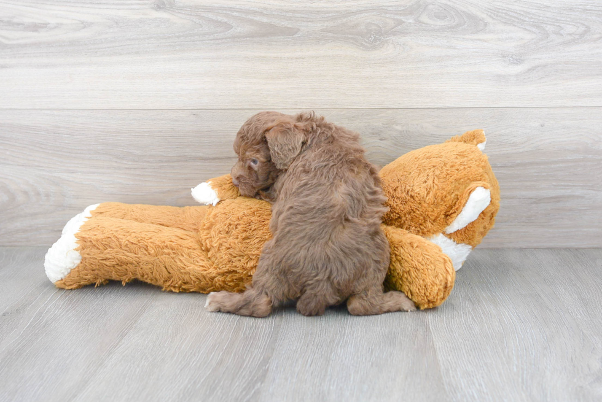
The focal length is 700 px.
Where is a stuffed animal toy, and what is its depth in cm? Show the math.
Pixel: (241, 231)
Edges: (44, 262), (499, 204)
Apparent size = √((499 − 44)² + (262 − 204)²) = 459 px
Real size ≈ 60.3 cm
Depth = focal length × real size ÷ apparent size = 700 × 60.3 ÷ 459 = 92.0 cm
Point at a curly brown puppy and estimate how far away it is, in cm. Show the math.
Pixel: (312, 218)
Edges: (289, 115), (331, 305)
Apparent size = √((331 − 289)² + (305 − 115)²) = 195 px
Real size ≈ 23.9 cm
Depth = focal length × real size ÷ apparent size = 700 × 23.9 ÷ 195 = 85.8 cm
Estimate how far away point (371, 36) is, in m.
0.992
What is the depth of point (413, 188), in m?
0.903
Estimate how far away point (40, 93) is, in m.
1.042
